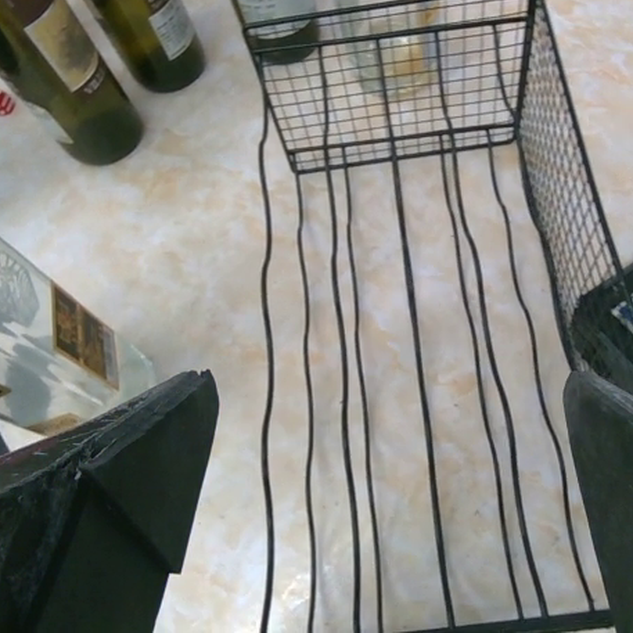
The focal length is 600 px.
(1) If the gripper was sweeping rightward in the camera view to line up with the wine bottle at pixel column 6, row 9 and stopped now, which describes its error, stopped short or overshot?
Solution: Overshot
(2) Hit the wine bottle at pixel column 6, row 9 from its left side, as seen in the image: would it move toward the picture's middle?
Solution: Yes
